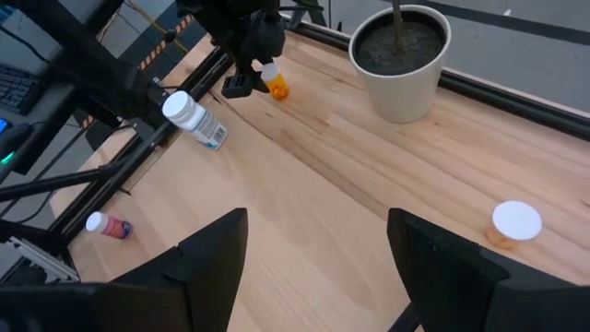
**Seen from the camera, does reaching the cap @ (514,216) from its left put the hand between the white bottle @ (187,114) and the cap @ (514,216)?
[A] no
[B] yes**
B

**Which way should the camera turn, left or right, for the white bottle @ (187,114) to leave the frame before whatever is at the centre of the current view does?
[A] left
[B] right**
B

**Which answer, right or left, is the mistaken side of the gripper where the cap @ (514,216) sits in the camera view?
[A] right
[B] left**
B

